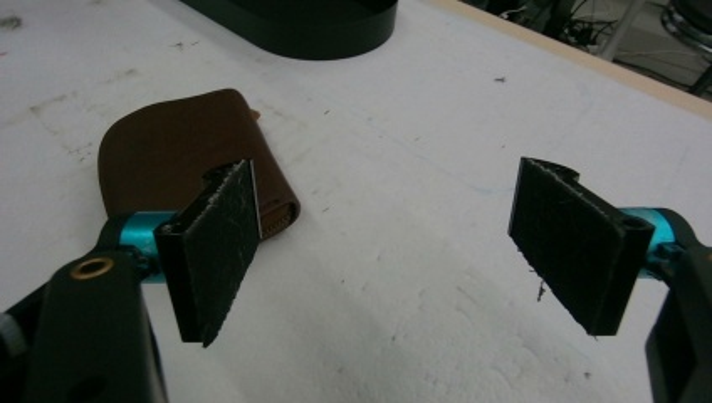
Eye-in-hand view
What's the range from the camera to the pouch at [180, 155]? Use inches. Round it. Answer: 7 in from the camera.
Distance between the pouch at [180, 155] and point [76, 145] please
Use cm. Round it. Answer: About 10 cm apart.
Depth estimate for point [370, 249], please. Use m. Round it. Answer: Somewhere near 0.20 m.
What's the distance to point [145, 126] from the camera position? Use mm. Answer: The depth is 201 mm.
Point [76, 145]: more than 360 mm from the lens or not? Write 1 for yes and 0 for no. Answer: 0
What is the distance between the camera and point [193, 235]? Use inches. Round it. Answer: About 3 in from the camera.
